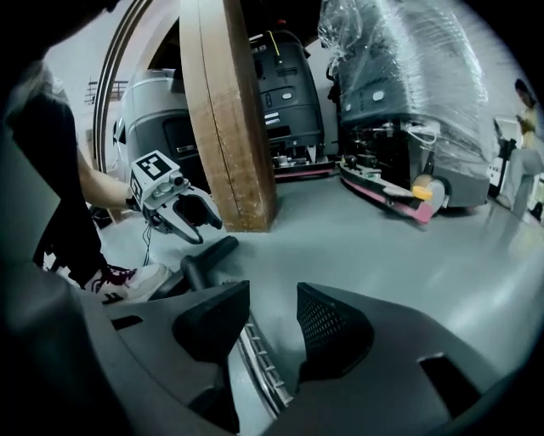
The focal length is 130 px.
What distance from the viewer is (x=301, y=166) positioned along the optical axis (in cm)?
75.4

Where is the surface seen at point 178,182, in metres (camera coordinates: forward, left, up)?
(0.211, 0.186, 0.072)

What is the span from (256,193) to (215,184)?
123 mm

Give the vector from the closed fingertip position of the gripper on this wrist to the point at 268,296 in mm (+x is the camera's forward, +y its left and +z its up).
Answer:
(104, 3, -86)

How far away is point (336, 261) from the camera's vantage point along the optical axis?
0.822 feet

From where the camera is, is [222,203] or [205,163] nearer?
[205,163]

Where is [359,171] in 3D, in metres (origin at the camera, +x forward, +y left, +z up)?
(0.485, -0.381, 0.211)

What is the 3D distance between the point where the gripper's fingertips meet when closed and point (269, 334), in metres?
0.128

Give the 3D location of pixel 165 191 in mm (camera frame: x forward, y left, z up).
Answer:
(192, 199, 52)

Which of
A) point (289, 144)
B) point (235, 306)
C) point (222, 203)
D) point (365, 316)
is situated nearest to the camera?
point (365, 316)

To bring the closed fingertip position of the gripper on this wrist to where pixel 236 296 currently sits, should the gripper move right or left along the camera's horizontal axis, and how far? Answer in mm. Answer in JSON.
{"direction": "left", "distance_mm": 18}

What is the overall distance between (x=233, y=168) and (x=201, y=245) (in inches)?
10.53

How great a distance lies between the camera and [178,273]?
236mm

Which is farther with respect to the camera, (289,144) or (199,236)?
(289,144)

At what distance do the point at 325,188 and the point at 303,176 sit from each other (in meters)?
0.287

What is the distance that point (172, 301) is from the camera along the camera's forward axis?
0.049m

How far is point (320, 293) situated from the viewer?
0.072 metres

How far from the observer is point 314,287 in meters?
0.083

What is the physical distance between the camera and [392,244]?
0.808 feet

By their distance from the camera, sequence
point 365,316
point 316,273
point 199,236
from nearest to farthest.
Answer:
point 365,316, point 199,236, point 316,273

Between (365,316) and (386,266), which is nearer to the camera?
(365,316)

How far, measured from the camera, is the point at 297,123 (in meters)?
0.665

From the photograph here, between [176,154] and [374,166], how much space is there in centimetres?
79.2

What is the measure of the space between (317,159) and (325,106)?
0.720 meters

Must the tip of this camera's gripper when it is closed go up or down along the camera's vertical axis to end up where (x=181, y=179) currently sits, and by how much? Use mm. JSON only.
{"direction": "up", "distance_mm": 132}

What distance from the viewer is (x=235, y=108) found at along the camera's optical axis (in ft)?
0.726

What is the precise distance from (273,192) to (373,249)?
1.080 feet
